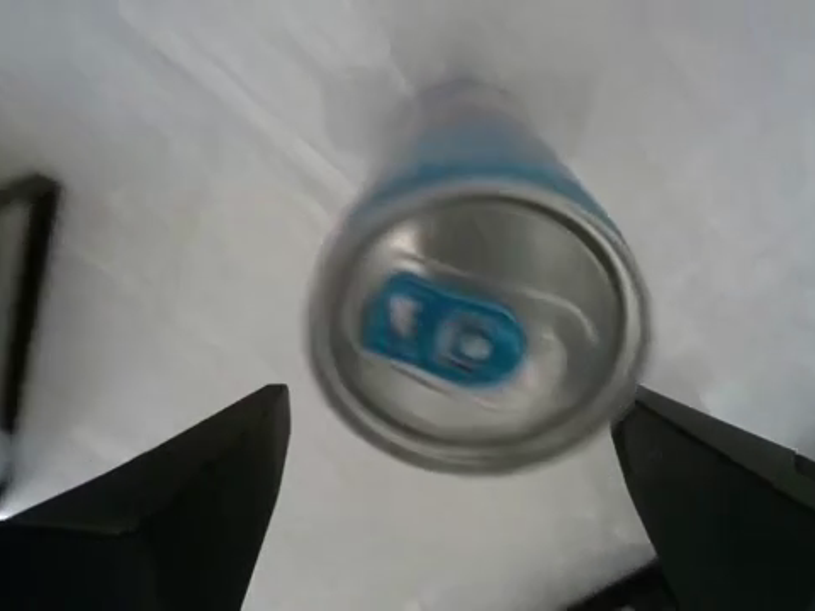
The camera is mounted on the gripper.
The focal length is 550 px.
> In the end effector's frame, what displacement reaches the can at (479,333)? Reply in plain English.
Getting the fingertips onto the can at (479,333) requires moving 0.3 cm right, 2.3 cm up and 1.8 cm back.
